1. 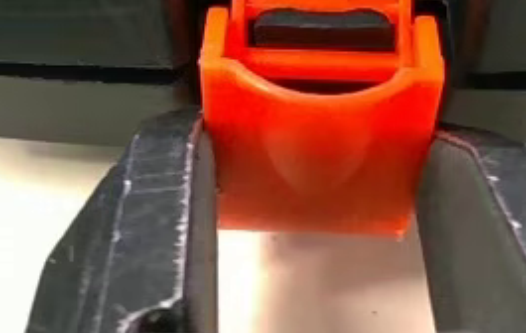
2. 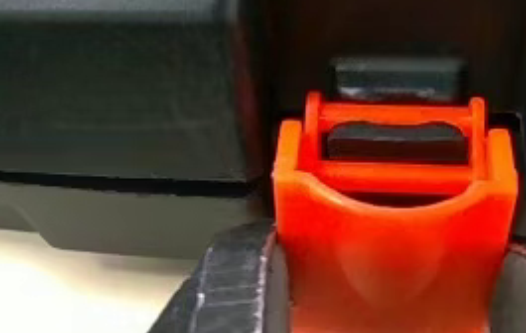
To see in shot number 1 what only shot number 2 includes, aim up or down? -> Up
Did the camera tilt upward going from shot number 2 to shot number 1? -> No
